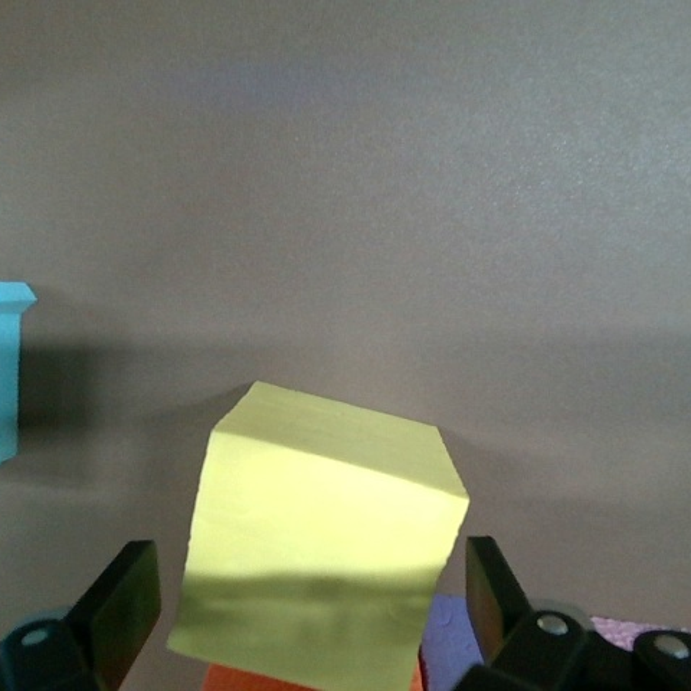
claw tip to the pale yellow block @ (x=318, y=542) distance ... 4 cm
